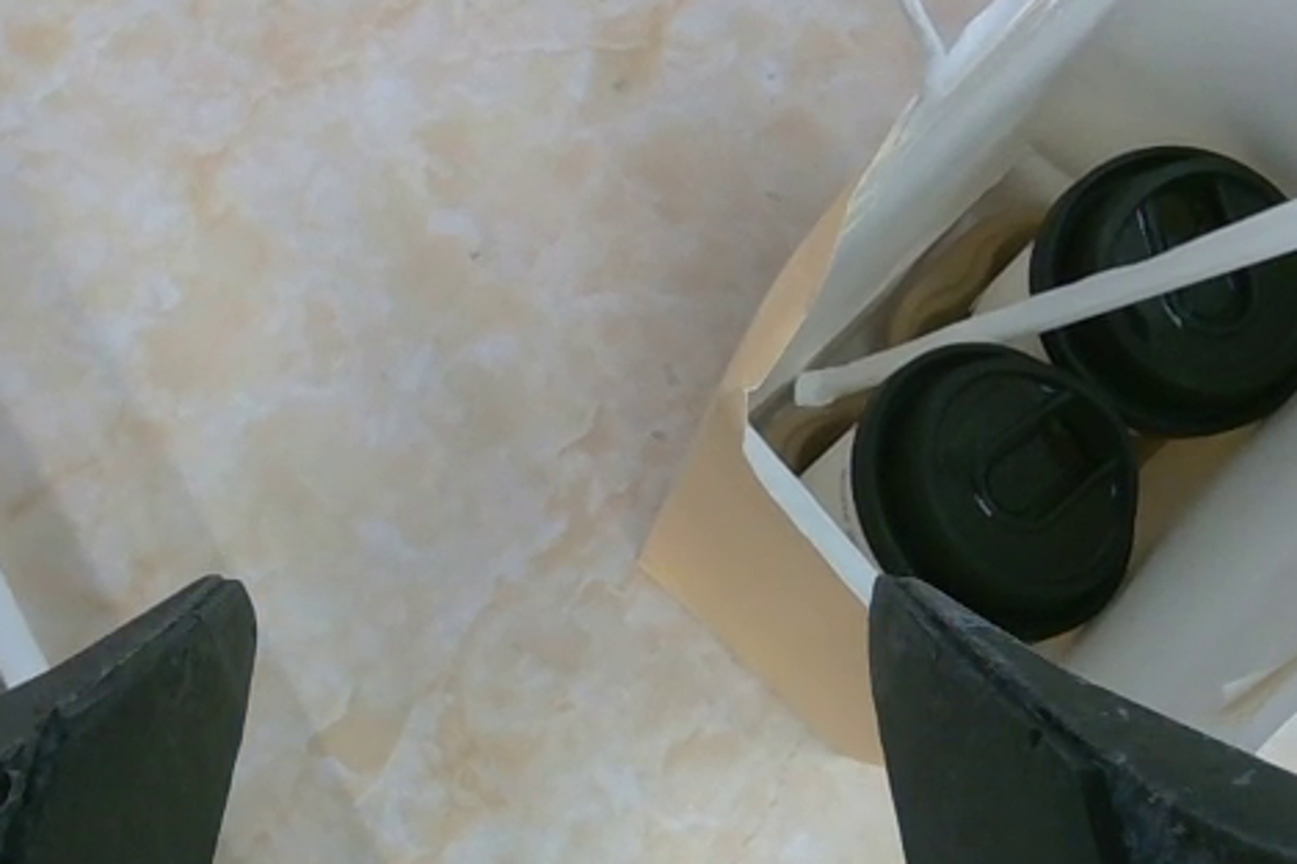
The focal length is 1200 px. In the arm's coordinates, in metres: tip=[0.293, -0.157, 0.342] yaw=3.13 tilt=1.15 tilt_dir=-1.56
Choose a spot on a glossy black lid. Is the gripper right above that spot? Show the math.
Glossy black lid: at (997, 476)
Where the gripper would land: (589, 734)
Gap right in the image ≈ 0.115 m
Gap up in the image ≈ 0.063 m
Image right, in the arm's axes = (cos(yaw), sin(yaw)) = (cos(3.13), sin(3.13)) = (-1.000, 0.012)
Image up, in the arm's axes = (-sin(yaw), cos(yaw)) = (-0.012, -1.000)
Move = gap right * image right + gap up * image up = 0.115 * (-1.000, 0.012) + 0.063 * (-0.012, -1.000) = (-0.116, -0.062) m
Target = tip + move = (0.293, -0.157) + (-0.116, -0.062) = (0.177, -0.219) m
Distance to move = sqrt((-0.116)^2 + (-0.062)^2) = 0.132 m
Lined up (within 0.02 m)? 0.132 >= 0.02, so no
